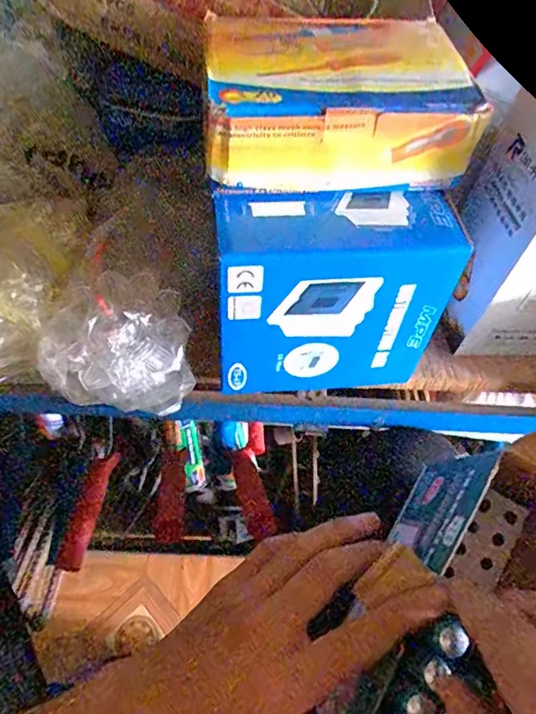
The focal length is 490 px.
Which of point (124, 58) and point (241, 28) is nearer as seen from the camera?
point (241, 28)

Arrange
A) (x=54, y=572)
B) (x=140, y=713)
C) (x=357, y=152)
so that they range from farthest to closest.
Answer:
(x=54, y=572), (x=357, y=152), (x=140, y=713)

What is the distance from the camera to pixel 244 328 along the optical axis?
35.5 centimetres

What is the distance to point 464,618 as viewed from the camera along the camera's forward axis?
0.721 ft

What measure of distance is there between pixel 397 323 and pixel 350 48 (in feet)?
0.650

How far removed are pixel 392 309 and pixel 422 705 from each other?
236 millimetres

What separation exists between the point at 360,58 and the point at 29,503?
688 millimetres

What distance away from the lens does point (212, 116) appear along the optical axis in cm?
29.8

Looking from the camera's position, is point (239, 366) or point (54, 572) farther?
point (54, 572)

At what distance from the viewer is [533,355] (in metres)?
0.469

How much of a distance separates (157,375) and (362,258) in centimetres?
18.0

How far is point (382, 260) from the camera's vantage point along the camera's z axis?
32.7cm

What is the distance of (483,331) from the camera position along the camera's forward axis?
17.12 inches

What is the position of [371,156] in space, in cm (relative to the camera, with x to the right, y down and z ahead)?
(6.9, -13.5, 33.1)

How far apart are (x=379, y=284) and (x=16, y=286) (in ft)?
0.877

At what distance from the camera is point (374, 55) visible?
34.3 centimetres

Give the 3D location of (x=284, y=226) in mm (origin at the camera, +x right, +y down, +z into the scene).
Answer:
(11, -86, 326)

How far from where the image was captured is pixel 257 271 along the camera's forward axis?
0.314 m

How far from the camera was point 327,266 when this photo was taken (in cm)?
32.3

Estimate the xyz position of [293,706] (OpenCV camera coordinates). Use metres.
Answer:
(0.012, 0.162, 0.231)

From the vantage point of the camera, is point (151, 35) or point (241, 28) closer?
point (241, 28)

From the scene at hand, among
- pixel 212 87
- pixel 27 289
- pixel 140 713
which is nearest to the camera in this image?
pixel 140 713

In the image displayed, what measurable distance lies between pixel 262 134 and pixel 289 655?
0.290 metres
